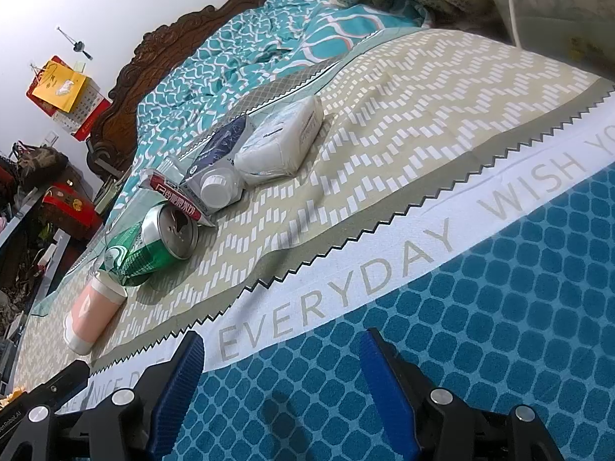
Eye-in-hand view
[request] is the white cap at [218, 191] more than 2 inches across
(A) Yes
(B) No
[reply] (B)
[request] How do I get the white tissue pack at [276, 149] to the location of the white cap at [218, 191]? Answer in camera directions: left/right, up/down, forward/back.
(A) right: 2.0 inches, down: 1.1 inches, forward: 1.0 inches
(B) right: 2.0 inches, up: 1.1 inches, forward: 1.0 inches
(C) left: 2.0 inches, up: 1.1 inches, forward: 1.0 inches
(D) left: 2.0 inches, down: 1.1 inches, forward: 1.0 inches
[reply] (D)
